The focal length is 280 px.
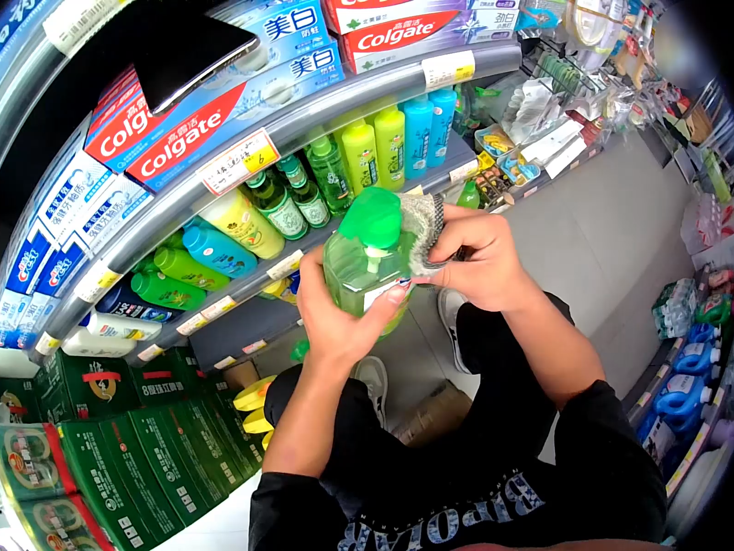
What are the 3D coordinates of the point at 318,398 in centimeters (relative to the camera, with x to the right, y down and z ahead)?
(-5.3, 13.9, 29.3)

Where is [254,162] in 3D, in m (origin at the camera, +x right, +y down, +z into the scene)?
(-0.100, -0.104, 0.226)

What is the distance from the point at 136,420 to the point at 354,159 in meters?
0.62

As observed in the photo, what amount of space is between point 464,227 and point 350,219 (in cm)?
9.4

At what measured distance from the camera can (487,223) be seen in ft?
0.71

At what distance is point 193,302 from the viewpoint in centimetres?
44.6

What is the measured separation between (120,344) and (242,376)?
518 millimetres

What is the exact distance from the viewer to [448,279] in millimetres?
231

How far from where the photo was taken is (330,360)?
0.924 feet

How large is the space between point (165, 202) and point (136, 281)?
7.56 inches

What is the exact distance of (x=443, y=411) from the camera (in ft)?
2.02

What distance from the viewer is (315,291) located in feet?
0.85

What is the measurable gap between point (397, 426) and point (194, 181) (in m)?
0.80

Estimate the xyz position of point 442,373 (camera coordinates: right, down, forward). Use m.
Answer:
(0.238, 0.301, 0.817)

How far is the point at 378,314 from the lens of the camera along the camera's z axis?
249 millimetres

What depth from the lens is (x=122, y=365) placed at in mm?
461

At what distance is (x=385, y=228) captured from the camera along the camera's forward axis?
21.4cm
